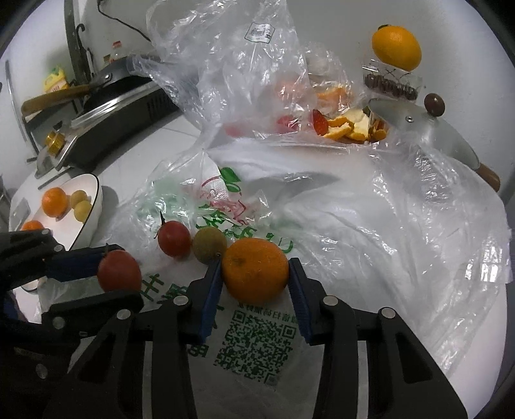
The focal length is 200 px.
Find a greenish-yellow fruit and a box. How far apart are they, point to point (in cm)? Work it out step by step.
Greenish-yellow fruit: at (209, 245), depth ≈ 13.0 cm
Box: at (391, 85), depth ≈ 24.1 cm
Offset across the image ≈ 37.7 cm
Depth offset = 24.1 - 13.0 = 11.1 cm
Straight-line distance = √(offset across the image² + depth offset²) = √(37.7² + 11.1²) = 39.3 cm
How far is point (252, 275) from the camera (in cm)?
10.0
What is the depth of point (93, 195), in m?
0.177
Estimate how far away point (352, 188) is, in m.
0.096
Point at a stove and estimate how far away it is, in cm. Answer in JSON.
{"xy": [109, 110], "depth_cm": 23.5}
